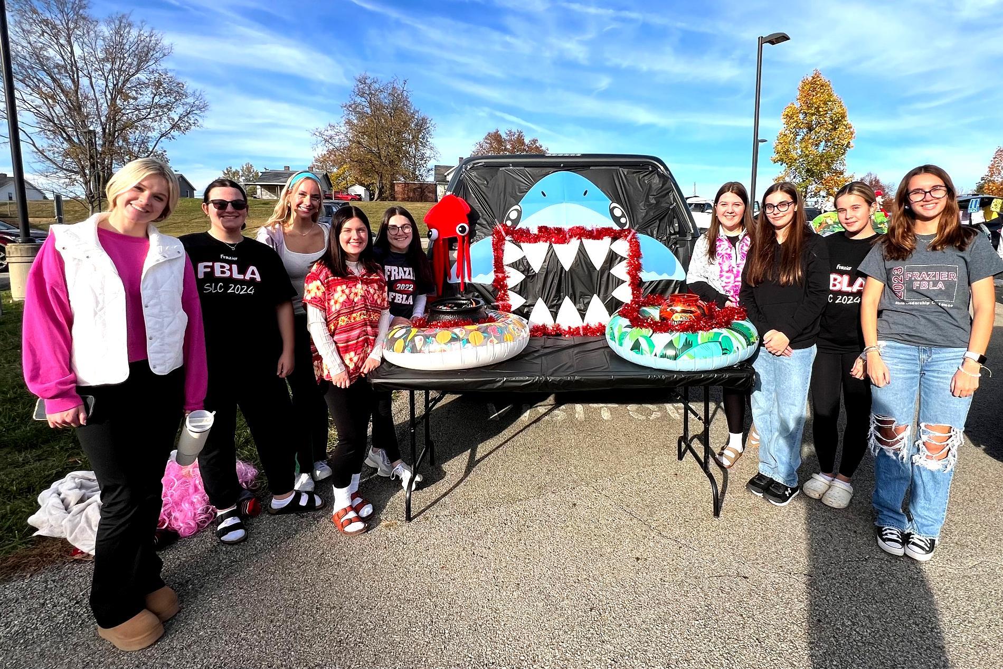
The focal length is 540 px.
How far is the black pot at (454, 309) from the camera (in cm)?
329.7
